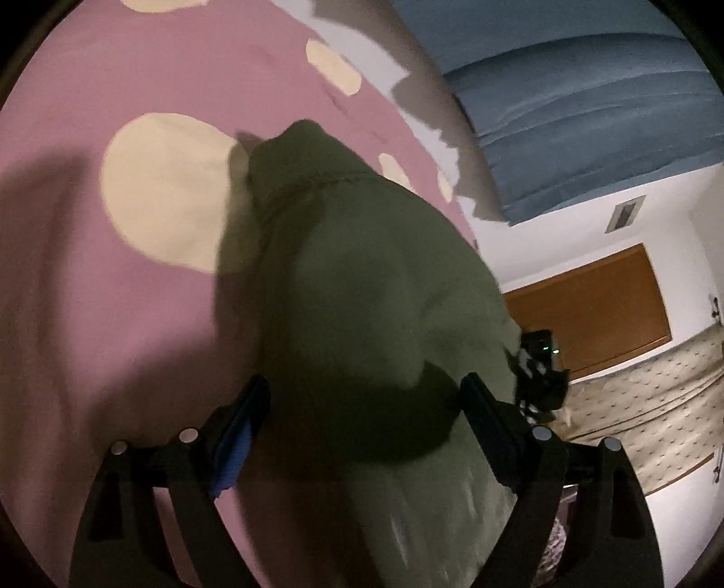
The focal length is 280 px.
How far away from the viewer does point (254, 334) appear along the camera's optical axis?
0.11 metres

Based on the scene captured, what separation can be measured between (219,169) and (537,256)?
76.40 inches

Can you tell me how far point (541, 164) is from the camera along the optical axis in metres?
0.67

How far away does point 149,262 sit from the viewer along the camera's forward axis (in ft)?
0.25

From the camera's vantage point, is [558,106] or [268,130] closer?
[268,130]

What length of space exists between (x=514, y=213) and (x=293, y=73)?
0.99 meters

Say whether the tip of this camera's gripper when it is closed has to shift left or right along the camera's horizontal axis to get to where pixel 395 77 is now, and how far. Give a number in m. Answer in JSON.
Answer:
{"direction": "right", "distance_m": 0.079}

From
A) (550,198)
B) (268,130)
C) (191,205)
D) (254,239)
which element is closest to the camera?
(191,205)

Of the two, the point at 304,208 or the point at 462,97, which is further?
the point at 462,97

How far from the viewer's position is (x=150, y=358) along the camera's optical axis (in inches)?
2.76

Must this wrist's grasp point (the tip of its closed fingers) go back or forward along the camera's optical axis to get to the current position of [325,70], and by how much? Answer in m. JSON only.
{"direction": "forward", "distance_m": 0.113}

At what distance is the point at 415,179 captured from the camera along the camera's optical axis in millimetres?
400

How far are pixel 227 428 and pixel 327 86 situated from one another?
33.2 cm

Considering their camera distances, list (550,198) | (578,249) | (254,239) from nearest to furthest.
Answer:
1. (254,239)
2. (550,198)
3. (578,249)

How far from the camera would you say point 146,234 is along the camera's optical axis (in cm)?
7.7

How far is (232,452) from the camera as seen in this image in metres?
0.07

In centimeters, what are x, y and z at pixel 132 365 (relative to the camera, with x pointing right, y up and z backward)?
(-7.2, -1.9, -6.4)

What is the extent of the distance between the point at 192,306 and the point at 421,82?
28.33 inches

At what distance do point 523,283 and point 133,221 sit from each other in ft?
7.92

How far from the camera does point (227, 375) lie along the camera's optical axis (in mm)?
94

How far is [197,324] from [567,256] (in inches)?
86.80

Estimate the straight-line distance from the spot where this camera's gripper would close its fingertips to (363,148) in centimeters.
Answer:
25.4

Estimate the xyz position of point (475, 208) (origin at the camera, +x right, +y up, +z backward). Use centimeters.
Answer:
(48.1, 41.0, -106.5)

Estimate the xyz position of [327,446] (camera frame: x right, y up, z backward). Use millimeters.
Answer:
(-11, -46, -82)

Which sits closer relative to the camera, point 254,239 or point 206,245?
point 206,245

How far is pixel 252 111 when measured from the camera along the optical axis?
14.3 centimetres

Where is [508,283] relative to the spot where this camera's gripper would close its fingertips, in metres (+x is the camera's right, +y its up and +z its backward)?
(1.164, 0.210, -1.875)
